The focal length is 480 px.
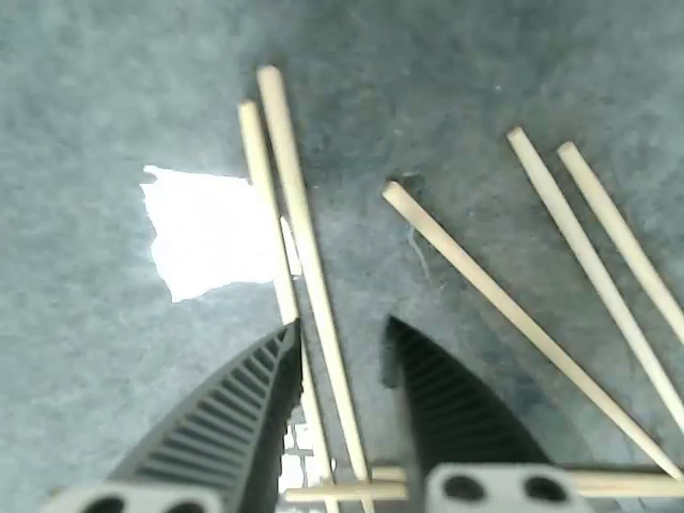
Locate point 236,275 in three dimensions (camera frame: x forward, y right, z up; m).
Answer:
(0.158, -0.034, -0.005)

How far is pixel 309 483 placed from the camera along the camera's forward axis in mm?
205

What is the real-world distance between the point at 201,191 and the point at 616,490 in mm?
214

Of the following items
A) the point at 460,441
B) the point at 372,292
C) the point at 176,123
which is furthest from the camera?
the point at 372,292

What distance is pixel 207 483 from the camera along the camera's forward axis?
0.256ft

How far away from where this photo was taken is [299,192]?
14.6 cm

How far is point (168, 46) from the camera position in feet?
0.42

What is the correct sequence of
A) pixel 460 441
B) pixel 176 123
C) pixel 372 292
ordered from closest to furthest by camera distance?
pixel 460 441, pixel 176 123, pixel 372 292

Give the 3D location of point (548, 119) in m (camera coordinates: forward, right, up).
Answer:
(0.138, 0.059, 0.040)

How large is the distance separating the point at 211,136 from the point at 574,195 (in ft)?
0.36

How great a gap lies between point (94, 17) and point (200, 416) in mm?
103

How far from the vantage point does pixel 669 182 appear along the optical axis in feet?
0.48

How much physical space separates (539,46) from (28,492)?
254 millimetres

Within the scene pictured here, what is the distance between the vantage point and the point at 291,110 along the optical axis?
13.5 cm

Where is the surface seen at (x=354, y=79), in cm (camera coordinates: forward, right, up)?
(13.2, 0.4, 4.9)

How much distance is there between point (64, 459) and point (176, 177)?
0.437ft

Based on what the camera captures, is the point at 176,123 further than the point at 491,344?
No

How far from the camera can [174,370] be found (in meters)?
0.18

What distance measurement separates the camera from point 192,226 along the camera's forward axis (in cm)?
15.0

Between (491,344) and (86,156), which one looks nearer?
(86,156)

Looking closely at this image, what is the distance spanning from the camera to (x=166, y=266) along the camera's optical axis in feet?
0.51

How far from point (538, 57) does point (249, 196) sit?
8.9 centimetres

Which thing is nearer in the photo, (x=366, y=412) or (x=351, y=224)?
(x=351, y=224)
